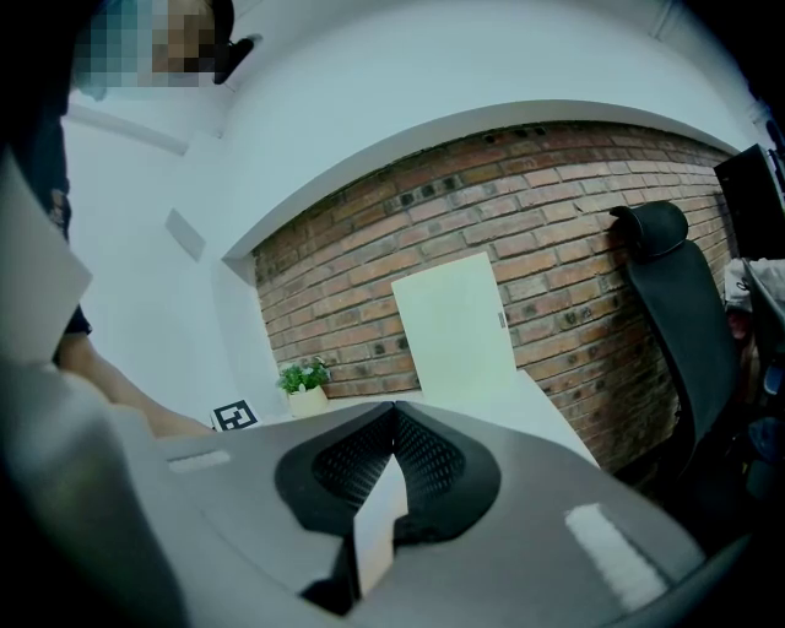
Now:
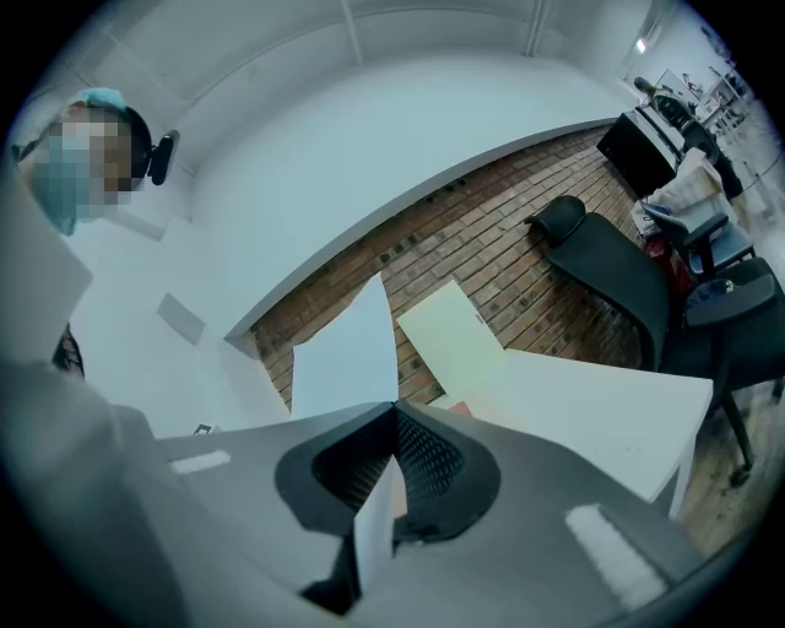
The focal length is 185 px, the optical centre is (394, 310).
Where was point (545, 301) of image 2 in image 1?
[597, 328]
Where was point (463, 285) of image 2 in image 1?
[498, 264]
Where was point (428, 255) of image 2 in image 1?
[465, 210]
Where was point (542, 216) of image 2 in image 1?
[638, 213]
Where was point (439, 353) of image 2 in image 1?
[431, 344]
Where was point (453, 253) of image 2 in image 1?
[500, 216]
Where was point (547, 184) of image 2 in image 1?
[648, 180]
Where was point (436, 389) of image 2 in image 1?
[414, 380]
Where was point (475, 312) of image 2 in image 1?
[500, 307]
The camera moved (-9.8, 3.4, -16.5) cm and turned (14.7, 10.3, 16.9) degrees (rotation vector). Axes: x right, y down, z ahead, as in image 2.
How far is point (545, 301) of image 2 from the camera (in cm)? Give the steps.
Match in image 1: (597, 328)
Lens distortion: too large to triangulate
Depth by eye ≈ 61.9 cm
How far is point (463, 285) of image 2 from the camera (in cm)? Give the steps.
Match in image 1: (498, 264)
Lens distortion: too large to triangulate
Depth by eye ≈ 67.4 cm
